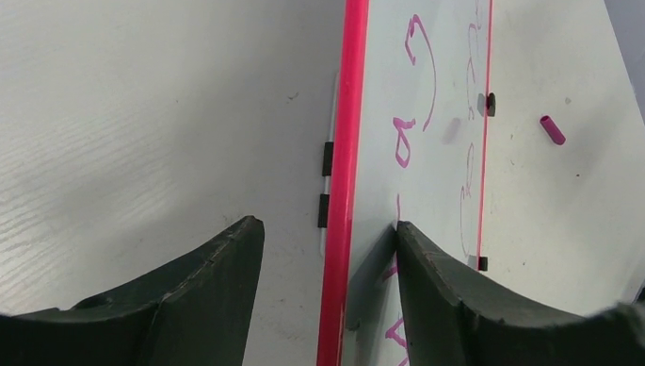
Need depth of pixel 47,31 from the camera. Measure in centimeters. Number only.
23.4
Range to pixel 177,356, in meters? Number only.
0.079
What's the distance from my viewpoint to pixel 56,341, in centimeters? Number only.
4.8
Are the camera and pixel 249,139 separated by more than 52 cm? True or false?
false
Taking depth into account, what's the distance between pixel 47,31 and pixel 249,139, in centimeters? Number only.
13.0
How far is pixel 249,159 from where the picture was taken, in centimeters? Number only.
28.9
